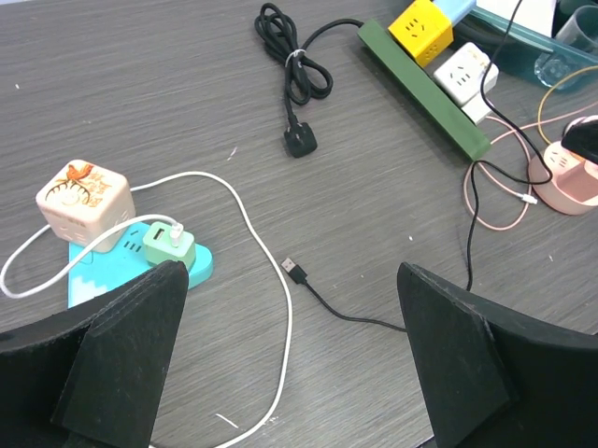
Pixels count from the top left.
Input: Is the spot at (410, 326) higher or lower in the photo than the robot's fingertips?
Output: lower
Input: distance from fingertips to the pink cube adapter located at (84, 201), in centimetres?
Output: about 23.9 cm
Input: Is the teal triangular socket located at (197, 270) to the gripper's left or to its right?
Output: left
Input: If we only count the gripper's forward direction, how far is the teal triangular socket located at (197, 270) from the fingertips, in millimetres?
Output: about 114 mm
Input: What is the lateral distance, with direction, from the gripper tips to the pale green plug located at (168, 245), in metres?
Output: left by 0.108 m
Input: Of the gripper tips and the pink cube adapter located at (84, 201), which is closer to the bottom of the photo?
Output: the gripper tips
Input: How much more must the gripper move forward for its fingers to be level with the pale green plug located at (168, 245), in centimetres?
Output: about 10.7 cm
